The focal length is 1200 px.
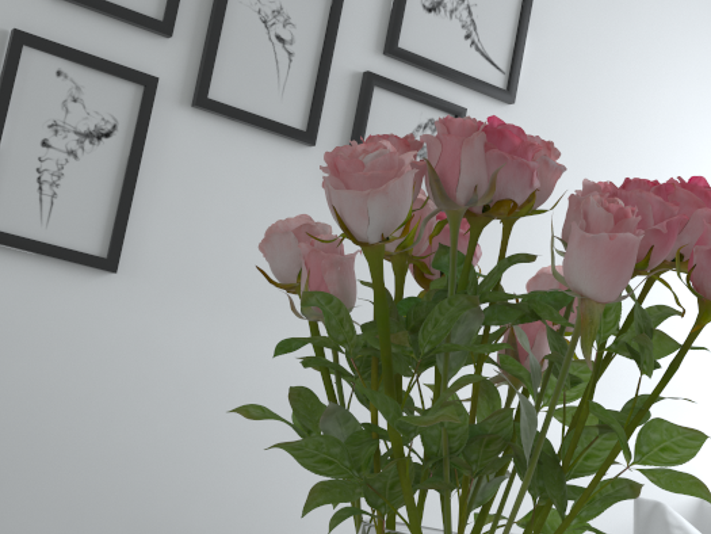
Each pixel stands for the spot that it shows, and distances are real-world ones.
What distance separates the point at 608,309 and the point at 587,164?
1564mm

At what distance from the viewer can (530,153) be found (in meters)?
0.80

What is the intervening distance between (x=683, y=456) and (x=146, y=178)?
3.98 ft

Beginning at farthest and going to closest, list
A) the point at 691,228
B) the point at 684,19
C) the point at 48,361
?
1. the point at 684,19
2. the point at 48,361
3. the point at 691,228

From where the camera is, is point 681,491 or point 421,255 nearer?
point 681,491

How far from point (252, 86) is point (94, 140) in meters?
0.29

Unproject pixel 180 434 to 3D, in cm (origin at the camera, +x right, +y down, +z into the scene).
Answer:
(-27, 26, 184)

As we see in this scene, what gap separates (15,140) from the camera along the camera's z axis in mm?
1691

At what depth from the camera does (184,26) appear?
1.86 metres

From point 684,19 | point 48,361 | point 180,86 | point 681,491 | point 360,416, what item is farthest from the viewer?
point 684,19

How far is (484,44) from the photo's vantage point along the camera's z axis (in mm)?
2180

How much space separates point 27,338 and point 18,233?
0.50ft

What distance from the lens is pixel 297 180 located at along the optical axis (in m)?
1.97

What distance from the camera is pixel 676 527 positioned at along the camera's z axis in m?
1.93

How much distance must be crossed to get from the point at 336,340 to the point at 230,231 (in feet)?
3.71

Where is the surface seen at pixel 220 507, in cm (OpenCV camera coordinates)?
(-21, 38, 187)

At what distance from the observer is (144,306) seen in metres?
1.81

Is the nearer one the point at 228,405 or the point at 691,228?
the point at 691,228

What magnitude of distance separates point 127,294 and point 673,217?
113cm

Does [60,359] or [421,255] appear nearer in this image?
[421,255]

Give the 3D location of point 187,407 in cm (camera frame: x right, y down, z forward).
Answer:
(-26, 22, 185)

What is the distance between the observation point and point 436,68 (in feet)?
6.93

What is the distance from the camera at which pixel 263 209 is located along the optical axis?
75.9 inches
